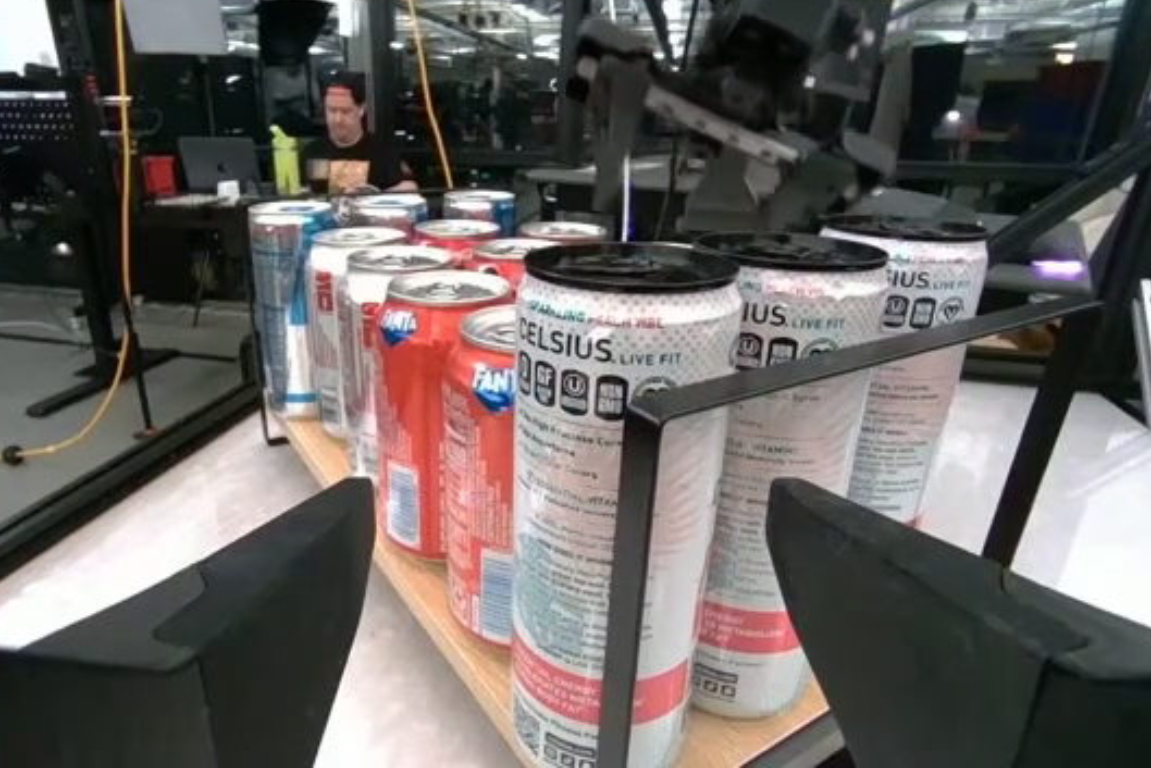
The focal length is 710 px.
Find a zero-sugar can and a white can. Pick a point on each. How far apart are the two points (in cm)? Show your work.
Zero-sugar can: pixel (479, 384), depth ≈ 22.9 cm
White can: pixel (812, 279), depth ≈ 18.4 cm
Difference in the image plane ≈ 9.3 cm
Depth difference = 22.9 - 18.4 = 4.5 cm
Straight-line distance = √(difference in the image plane² + depth difference²) = √(9.3² + 4.5²) = 10.3 cm
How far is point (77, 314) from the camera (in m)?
3.352
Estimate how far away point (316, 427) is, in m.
0.450
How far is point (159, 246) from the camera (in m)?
3.337
